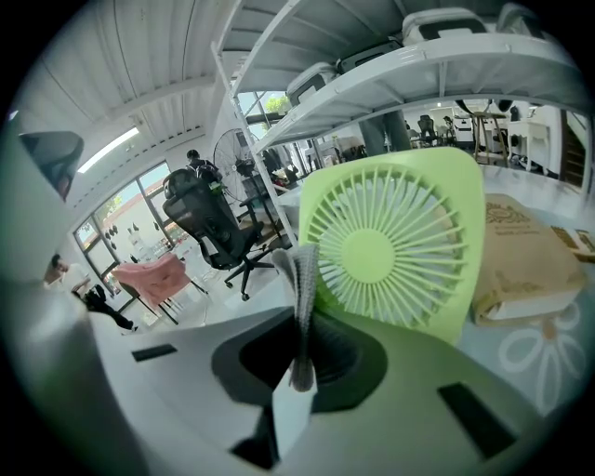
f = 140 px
Prompt: hey which is further back, point (229, 191) or the folded grey cloth
Response: point (229, 191)

Prompt: More than 6.7 m between the camera and point (297, 166)?
Response: No

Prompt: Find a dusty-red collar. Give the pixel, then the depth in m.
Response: Dusty-red collar not visible

Prompt: Tell me how far into the scene the square grille near (395, 246) sits, measured from the camera. [m] Digits only.
Response: 0.07

